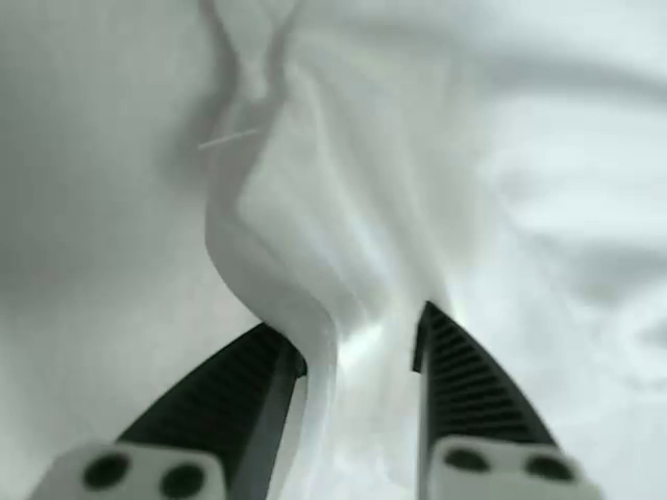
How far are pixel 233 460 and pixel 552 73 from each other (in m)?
0.116

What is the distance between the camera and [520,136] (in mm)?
128

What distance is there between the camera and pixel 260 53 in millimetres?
117

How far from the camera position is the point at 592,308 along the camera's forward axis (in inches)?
5.68

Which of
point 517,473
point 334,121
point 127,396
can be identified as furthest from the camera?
point 127,396

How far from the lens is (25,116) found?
0.122 meters

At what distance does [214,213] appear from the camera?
0.429 feet

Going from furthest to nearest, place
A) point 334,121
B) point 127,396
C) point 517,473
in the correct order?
point 127,396, point 334,121, point 517,473

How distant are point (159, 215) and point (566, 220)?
115mm

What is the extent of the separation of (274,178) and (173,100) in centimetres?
3.2

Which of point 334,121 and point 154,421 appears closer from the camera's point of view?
point 154,421

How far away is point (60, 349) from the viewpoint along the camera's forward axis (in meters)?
0.148

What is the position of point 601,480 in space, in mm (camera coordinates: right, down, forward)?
(94, 85, 173)

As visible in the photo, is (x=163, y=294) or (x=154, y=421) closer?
(x=154, y=421)

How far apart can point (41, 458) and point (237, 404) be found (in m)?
0.119

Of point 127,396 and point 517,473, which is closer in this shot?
point 517,473

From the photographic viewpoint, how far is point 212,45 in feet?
0.384

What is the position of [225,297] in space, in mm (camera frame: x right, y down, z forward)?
(-36, 14, 143)

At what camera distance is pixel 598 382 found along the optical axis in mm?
154

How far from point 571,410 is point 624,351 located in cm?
2.7

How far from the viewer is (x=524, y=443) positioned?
81 mm

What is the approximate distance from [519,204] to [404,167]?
0.035m

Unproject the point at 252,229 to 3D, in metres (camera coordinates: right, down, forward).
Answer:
(-0.025, -0.006, 0.128)
